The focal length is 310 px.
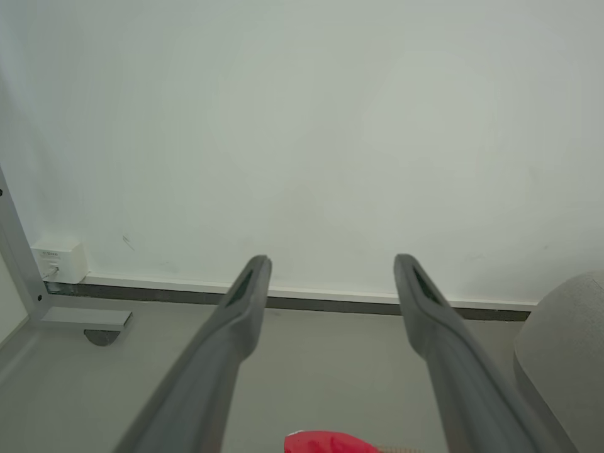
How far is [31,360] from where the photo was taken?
602 millimetres

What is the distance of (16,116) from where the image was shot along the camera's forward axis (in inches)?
23.28

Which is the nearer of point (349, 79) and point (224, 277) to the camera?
point (349, 79)

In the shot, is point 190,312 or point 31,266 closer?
point 31,266

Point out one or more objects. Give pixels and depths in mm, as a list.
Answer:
- grey metal post (7,233): 526 mm
- dark castor (101,337): 636 mm

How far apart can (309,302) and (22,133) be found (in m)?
0.697

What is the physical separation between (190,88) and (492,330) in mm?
922

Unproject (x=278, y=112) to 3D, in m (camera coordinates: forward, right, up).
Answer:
(0.585, -0.043, 0.213)

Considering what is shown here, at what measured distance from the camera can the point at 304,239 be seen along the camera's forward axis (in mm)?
706

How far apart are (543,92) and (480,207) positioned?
0.253 meters

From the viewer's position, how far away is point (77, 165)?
63.2 centimetres

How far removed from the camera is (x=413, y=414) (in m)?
0.562

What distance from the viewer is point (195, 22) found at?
525mm

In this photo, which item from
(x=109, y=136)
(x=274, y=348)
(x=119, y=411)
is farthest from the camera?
(x=274, y=348)

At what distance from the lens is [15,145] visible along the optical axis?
61.5 centimetres

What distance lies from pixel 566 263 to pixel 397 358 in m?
0.524

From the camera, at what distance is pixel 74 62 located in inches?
21.75

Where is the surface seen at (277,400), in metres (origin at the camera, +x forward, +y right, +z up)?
(0.575, -0.047, -0.336)
